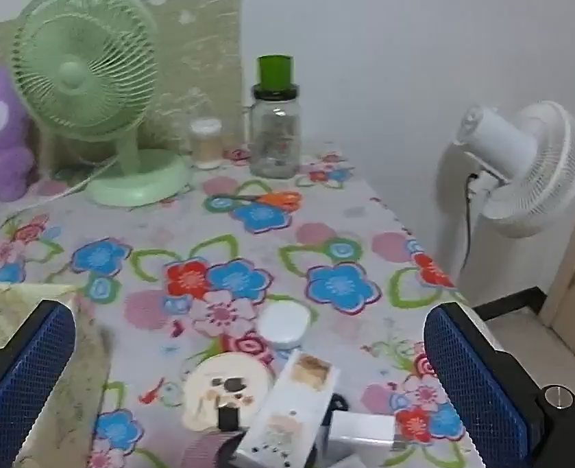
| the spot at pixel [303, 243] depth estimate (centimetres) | 52.0 |
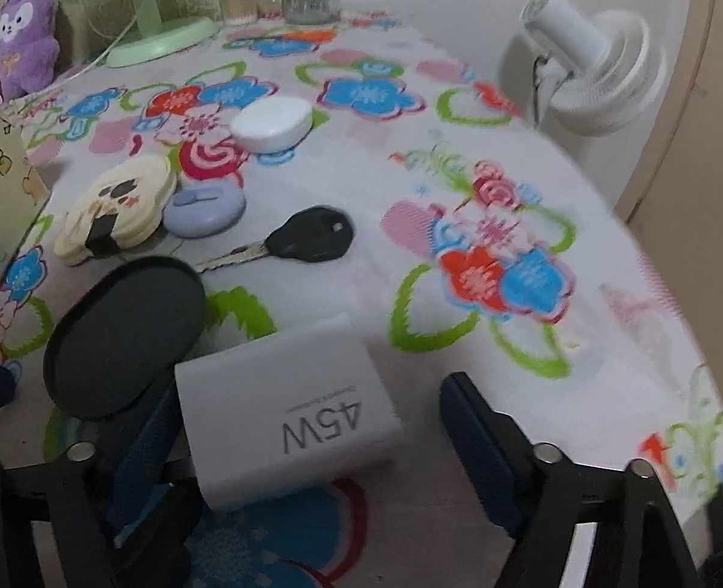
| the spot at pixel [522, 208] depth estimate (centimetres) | 18.6 |
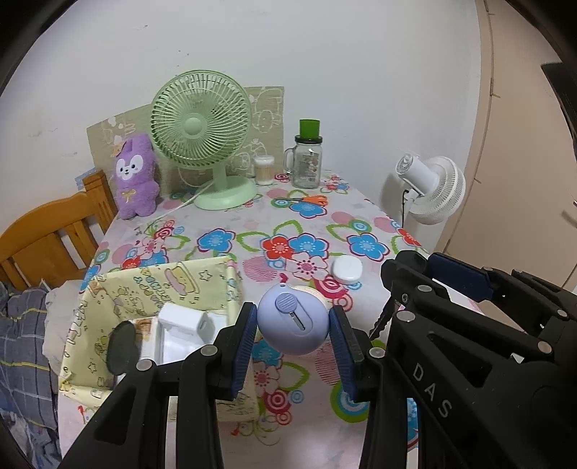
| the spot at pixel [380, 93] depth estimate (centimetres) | 58.6 |
